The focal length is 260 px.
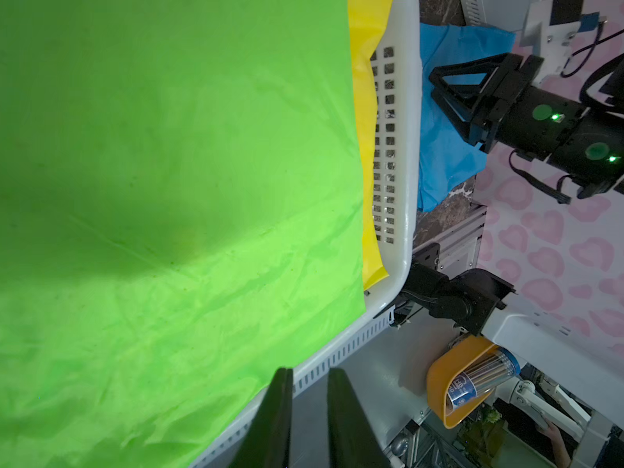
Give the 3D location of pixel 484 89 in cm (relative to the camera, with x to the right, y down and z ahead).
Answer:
(19.0, -14.8, 28.7)

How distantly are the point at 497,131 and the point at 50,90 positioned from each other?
0.362 metres

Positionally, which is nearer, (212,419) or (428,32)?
(212,419)

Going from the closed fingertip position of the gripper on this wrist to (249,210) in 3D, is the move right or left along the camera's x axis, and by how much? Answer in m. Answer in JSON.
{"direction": "left", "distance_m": 0.031}

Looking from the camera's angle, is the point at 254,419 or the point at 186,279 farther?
the point at 186,279

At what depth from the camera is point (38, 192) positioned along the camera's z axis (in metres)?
0.087

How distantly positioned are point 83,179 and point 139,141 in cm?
2.2

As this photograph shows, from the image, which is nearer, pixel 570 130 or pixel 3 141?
pixel 3 141

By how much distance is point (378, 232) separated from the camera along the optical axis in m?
0.266

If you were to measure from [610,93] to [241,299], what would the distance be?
1.177 ft

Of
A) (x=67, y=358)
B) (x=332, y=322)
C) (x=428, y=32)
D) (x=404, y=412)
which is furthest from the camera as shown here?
(x=404, y=412)

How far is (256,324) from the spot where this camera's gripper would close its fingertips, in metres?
0.071

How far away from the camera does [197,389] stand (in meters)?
0.149

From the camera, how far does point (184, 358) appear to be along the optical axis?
0.453ft

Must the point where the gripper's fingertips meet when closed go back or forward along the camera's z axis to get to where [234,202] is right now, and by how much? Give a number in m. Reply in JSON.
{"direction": "forward", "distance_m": 0.027}

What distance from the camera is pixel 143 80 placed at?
90 mm

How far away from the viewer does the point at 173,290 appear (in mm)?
122

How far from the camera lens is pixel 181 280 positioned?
0.401 ft

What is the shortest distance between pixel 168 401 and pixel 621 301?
29.96 inches

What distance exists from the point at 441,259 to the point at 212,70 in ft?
1.833

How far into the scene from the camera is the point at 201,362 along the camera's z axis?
14.5 cm

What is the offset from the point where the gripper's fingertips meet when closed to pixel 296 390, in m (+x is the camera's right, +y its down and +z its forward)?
(-0.022, 0.162, 0.285)

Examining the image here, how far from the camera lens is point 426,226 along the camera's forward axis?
0.481 meters

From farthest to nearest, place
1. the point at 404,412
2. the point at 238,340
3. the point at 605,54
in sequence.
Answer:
the point at 404,412 → the point at 605,54 → the point at 238,340

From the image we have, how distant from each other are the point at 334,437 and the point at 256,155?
10.3 cm

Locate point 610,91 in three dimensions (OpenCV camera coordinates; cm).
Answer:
(27.1, -12.1, 23.6)

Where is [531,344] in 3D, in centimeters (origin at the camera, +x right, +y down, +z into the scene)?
(28.5, 13.4, 33.9)
